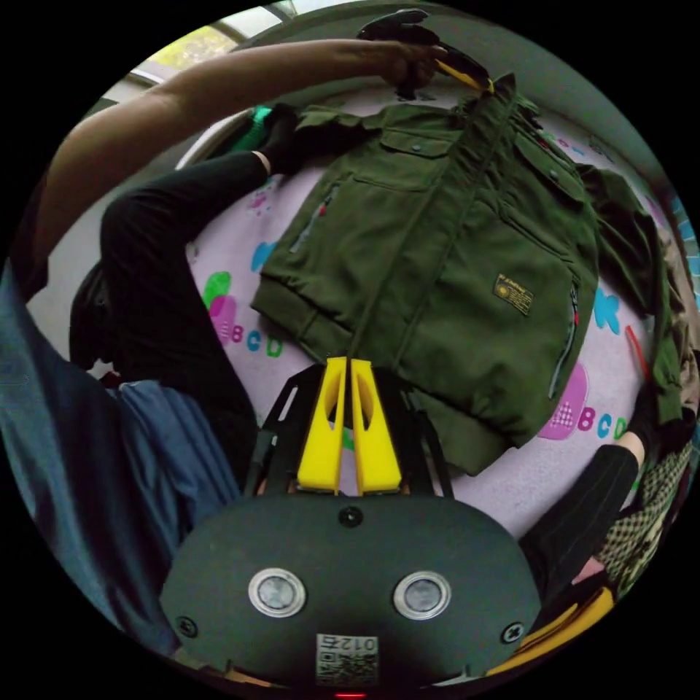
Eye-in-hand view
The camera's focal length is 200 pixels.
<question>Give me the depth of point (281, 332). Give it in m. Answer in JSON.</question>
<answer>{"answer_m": 0.319}</answer>
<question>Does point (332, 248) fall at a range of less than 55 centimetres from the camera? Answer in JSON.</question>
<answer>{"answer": true}</answer>
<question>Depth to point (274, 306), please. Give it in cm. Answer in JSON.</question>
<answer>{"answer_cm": 28.5}</answer>
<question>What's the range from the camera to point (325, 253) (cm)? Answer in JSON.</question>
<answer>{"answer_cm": 28.2}</answer>
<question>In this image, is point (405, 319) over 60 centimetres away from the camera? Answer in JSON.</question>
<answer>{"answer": false}</answer>
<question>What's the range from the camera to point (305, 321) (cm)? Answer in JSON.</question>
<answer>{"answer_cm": 27.7}</answer>
